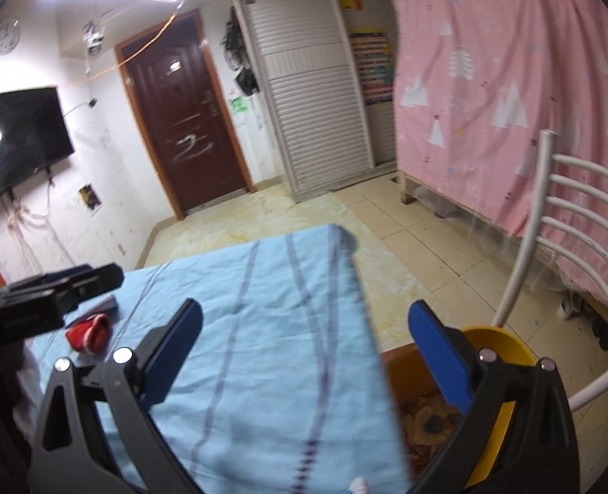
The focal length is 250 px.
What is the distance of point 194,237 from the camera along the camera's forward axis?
2.054 meters

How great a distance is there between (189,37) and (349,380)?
2705mm

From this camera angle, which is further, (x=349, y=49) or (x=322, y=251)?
(x=349, y=49)

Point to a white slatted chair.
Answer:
(536,215)

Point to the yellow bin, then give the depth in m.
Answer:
[501, 337], 0.231 m

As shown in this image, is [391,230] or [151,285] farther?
[391,230]

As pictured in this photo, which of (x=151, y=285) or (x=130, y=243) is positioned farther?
(x=130, y=243)

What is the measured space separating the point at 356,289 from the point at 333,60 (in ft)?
6.396

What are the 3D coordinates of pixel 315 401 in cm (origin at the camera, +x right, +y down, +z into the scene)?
(0.7, 10.6, 14.9)

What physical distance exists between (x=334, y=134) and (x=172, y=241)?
170.6 centimetres

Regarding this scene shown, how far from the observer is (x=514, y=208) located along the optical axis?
0.776 metres

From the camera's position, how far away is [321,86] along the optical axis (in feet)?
5.311

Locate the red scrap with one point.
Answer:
(88, 333)

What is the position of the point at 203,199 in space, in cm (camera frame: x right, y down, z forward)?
(-105.5, -49.3, 247.5)

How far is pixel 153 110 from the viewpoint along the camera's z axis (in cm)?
184.6

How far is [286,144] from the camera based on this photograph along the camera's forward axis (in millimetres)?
1804

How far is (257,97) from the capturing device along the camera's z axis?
1.697 m

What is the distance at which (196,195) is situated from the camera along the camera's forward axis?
7.979ft

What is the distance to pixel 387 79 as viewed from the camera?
1.730 m

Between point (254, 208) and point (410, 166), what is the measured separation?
1.365 meters
